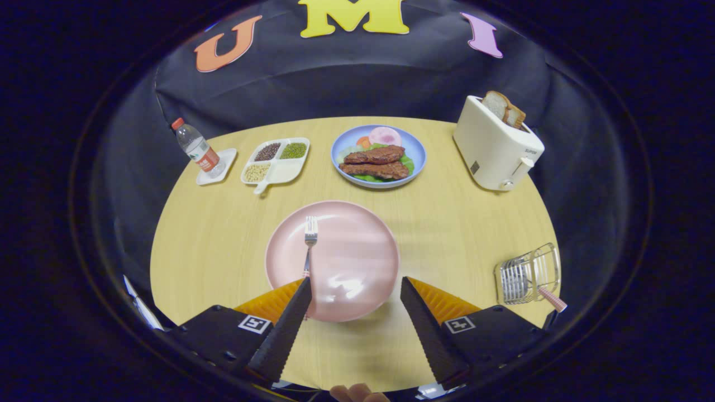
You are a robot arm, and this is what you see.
More than 410mm between the camera and the pink plate at pixel (341, 262)?
=> no
More than 100mm between the camera and the point at (429, 205)?
=> yes
More than 100mm between the camera and the point at (498, 265)?
=> yes
